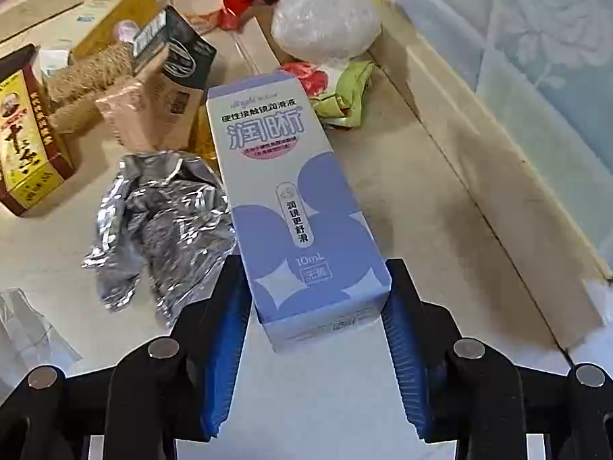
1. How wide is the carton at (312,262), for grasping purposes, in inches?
1.3 inches
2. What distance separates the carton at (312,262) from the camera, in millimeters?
107 millimeters
